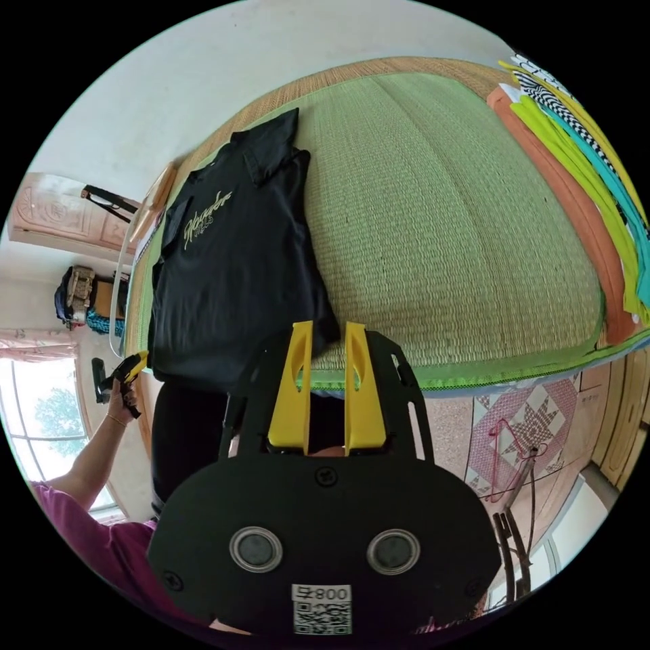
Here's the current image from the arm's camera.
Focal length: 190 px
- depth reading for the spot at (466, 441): 673 millimetres
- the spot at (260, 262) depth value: 301 millimetres
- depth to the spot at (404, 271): 222 millimetres
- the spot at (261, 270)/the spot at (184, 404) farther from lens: The spot at (184, 404)
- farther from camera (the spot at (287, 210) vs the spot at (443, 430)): The spot at (443, 430)
